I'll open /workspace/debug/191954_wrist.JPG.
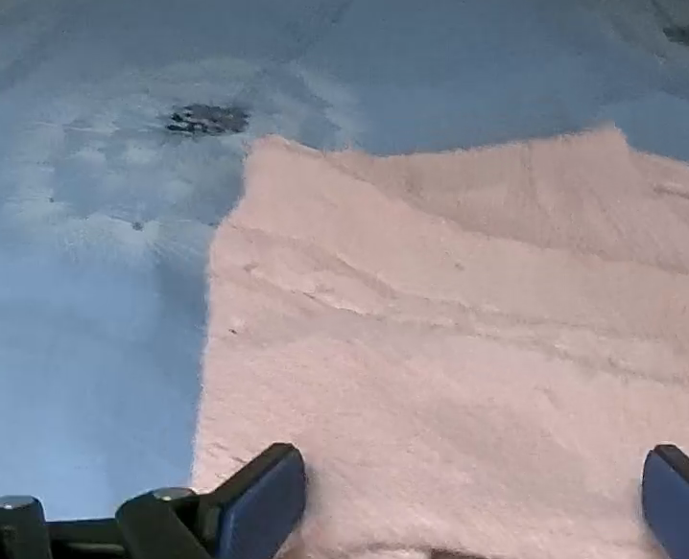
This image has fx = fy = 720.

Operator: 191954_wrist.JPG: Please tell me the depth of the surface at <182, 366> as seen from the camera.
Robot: Its depth is about 22.9 cm.
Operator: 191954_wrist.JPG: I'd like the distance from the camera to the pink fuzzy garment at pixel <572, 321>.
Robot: Estimated at 22.5 cm.
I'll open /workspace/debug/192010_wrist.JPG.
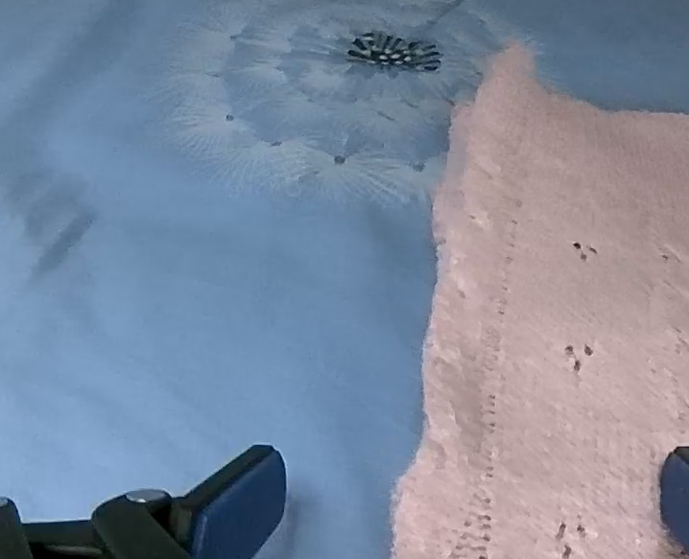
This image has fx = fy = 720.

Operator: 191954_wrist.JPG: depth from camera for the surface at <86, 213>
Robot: The camera is 29.3 cm from the surface at <86, 213>.
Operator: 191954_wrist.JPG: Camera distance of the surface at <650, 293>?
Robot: Depth: 23.0 cm.
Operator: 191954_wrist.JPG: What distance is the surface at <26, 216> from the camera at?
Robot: 29.4 cm.
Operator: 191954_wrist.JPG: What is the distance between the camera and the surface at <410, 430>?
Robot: Roughly 17.2 cm from the viewpoint.
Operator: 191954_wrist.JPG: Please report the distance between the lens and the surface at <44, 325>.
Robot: Close to 24.5 cm.
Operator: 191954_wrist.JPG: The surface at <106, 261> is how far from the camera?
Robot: The surface at <106, 261> sits about 26.9 cm away.
